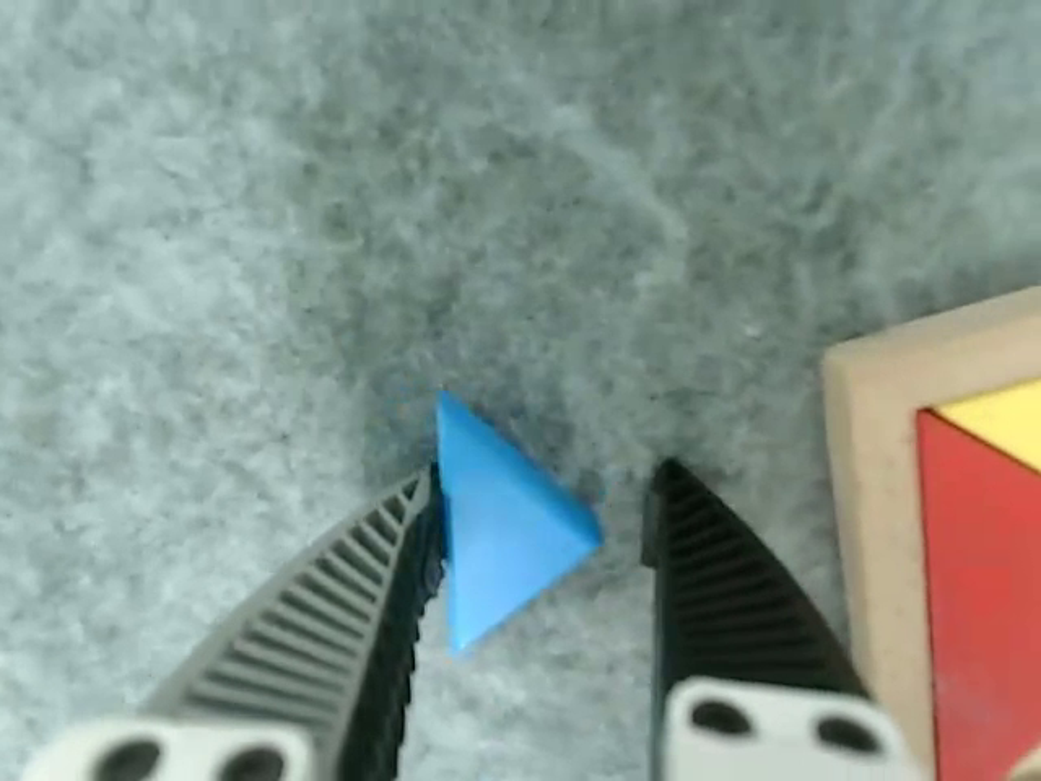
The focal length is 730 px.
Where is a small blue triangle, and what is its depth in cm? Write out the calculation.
Position in the image: (498, 529)
Opposite edges: (446, 522), (594, 513)
Span in pixels = sqrt((594 - 446)^2 + (522 - 513)^2) = 148 px
Physical span ≈ 2.4 cm
Depth = focal length * physical span / span in pixels = 730 * 2.4 / 148 = 11.8 cm
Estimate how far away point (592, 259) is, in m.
0.106
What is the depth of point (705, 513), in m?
0.110
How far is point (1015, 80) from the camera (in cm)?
9.7
